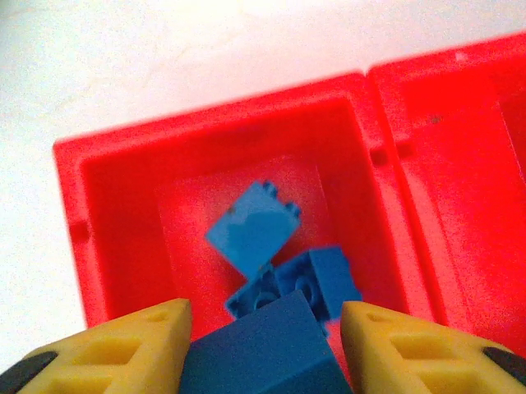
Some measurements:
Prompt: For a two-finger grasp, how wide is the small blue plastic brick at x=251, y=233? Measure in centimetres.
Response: 3.7 cm

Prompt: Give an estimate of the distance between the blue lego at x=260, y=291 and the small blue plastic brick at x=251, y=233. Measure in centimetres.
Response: 3.2 cm

